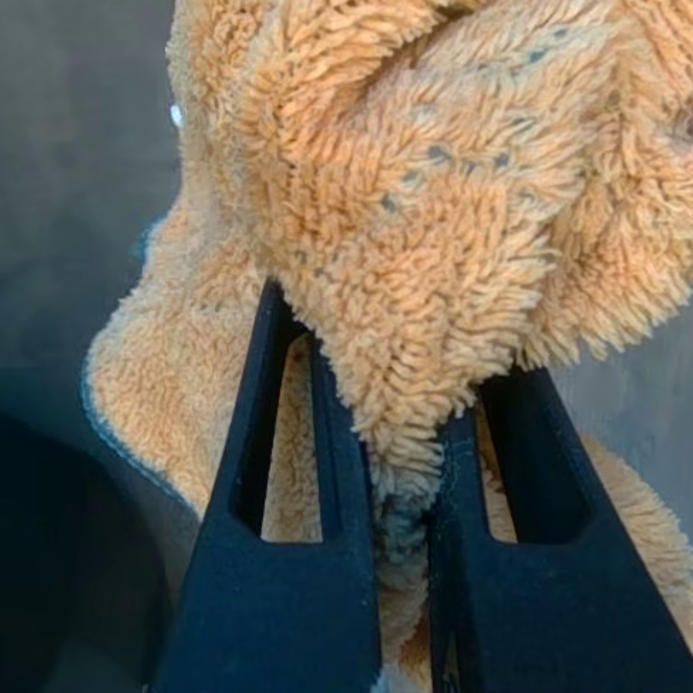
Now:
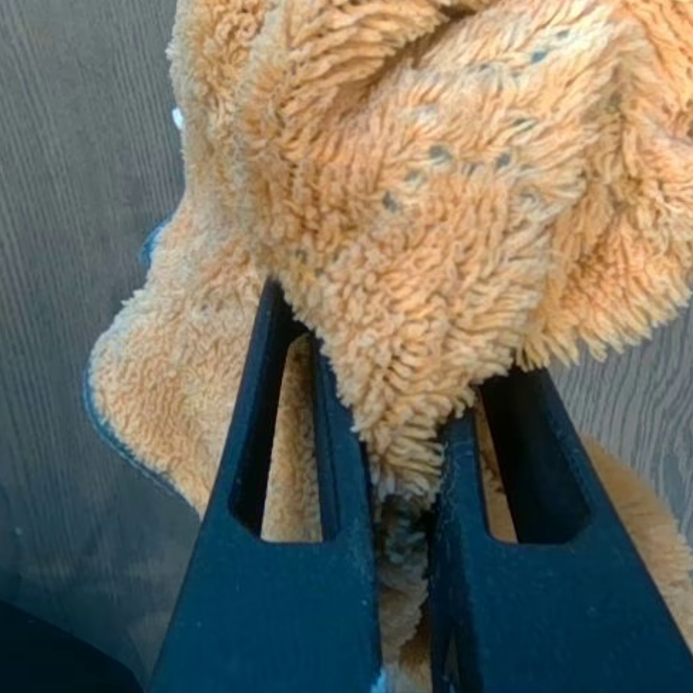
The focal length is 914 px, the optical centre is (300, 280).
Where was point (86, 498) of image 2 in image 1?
[37, 294]
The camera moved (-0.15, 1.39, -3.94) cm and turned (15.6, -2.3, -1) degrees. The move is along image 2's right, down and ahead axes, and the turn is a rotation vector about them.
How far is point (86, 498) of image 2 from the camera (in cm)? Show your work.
Same point in image 1: (37, 294)
Lens distortion: small
Without the rotation = (37, 294) rotated by (-15.6, 2.3, 1) degrees = (64, 544)
Disparity in y = 544 - 498 = 46 px
Pixels from centre = 544 - 280 = 264 px
Depth = (focal length * move down - pixels from centre * move ahead) / disparity = (914 * 1.39 - 264 * (-3.94)) / 46 = (1270.46 - (-1040.16)) / 46 = 2310.62 / 46 = 50.2 cm
